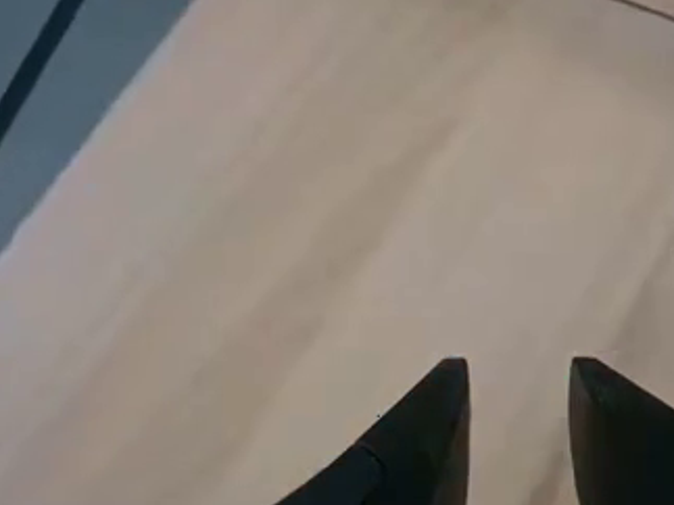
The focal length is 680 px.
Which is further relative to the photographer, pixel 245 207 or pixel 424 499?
pixel 245 207

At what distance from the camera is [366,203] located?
0.702ft

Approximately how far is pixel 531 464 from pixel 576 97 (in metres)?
0.112

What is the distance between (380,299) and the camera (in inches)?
7.94

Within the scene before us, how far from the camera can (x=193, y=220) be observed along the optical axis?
232 millimetres

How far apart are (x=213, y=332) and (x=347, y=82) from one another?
93 mm

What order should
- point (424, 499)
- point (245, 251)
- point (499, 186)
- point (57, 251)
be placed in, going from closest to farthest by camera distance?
point (424, 499) → point (499, 186) → point (245, 251) → point (57, 251)

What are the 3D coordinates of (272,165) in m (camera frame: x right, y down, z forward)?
(-0.020, -0.028, 0.230)

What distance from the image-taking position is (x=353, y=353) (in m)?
0.198

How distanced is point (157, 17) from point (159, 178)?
5.109ft

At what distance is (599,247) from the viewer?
18.4 centimetres

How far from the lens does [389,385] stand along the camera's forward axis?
19.2 centimetres

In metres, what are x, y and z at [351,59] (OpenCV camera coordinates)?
(0.006, -0.066, 0.235)

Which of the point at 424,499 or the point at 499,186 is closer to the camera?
the point at 424,499

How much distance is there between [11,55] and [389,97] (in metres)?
1.781

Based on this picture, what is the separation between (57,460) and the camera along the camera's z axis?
219 millimetres

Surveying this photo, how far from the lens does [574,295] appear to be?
0.182 metres

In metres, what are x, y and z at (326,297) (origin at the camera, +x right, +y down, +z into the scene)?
(-0.002, 0.014, 0.208)

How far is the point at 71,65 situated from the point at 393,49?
1637 mm

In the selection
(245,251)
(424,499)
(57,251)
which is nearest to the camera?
(424,499)

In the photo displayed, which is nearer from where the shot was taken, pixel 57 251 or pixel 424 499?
pixel 424 499

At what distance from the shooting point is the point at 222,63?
251mm

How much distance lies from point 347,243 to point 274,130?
1.98 inches
